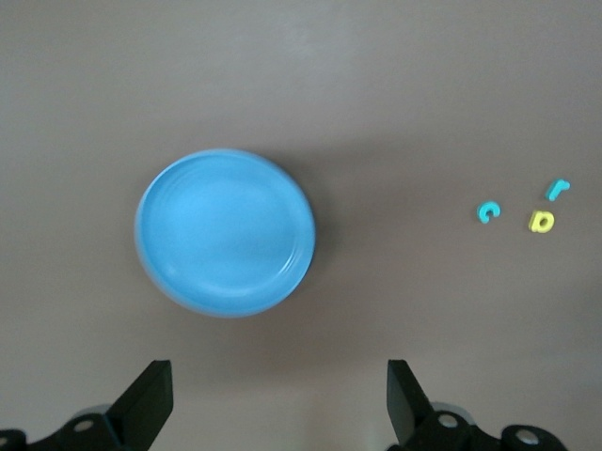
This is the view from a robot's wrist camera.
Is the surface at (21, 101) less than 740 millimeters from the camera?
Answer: yes
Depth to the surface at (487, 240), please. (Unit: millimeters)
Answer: ~446 millimeters
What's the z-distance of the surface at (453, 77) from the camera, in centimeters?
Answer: ~38.2 centimeters
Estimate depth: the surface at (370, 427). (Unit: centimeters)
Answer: ~54.5 centimeters
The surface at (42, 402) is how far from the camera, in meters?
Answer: ~0.513 meters
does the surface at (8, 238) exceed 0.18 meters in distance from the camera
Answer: yes
